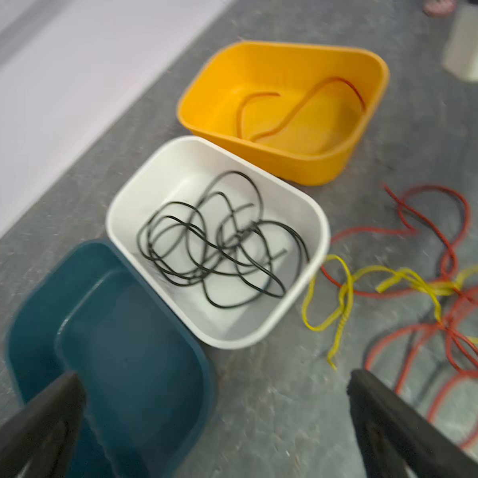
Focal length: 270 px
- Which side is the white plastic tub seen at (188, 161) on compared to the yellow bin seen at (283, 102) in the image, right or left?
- left
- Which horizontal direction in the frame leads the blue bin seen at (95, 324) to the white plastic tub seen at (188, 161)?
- right
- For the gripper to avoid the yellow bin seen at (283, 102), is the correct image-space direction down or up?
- down
